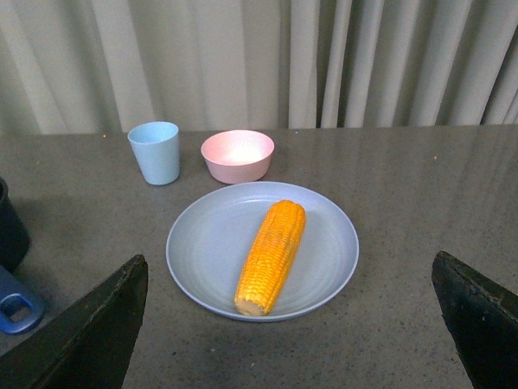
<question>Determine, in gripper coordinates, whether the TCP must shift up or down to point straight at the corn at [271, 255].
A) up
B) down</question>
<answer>B)</answer>
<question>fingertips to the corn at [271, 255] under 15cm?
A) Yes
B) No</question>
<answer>B)</answer>
